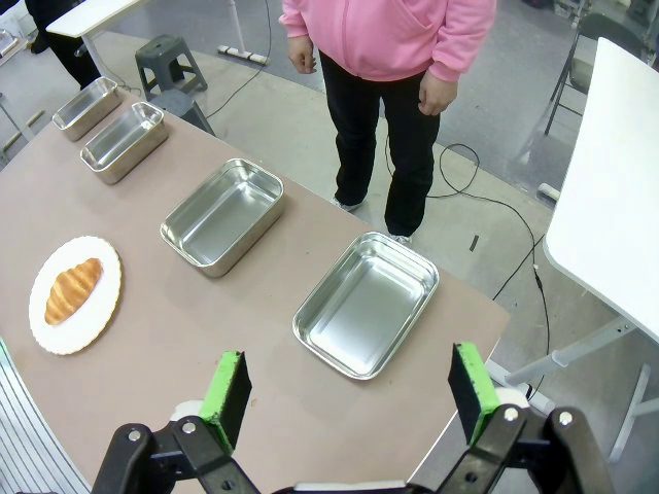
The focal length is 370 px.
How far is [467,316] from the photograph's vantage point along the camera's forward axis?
0.500 metres

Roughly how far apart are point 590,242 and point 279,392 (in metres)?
0.581

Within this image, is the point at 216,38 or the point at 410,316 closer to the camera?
the point at 410,316

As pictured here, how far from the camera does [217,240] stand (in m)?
0.580

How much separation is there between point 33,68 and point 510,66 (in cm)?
460.7

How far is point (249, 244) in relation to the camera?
552 mm

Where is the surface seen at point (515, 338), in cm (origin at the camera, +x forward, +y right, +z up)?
(135.6, 75.4, -33.9)

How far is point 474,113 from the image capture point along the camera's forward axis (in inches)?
78.92

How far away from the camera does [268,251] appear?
0.565 meters

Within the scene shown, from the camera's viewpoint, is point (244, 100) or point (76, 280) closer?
point (76, 280)

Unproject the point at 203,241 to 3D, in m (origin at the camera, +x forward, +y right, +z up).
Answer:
(0.581, -0.206, 0.022)

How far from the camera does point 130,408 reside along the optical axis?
453 mm

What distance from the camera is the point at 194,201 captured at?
569mm

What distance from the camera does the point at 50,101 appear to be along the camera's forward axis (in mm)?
2296

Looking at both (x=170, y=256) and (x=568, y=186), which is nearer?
(x=170, y=256)

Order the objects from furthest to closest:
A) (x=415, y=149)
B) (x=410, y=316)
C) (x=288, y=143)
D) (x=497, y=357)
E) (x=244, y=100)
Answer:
(x=244, y=100) > (x=288, y=143) > (x=497, y=357) > (x=415, y=149) > (x=410, y=316)

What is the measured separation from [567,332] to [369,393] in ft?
4.326

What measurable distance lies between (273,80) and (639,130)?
6.966 feet

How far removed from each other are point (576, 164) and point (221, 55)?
2.615 metres

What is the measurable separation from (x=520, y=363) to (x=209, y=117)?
7.024 feet

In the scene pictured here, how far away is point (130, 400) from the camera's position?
458 mm

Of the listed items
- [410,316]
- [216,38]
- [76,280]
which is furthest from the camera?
[216,38]

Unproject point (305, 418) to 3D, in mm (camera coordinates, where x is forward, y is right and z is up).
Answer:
(446, -32, -211)
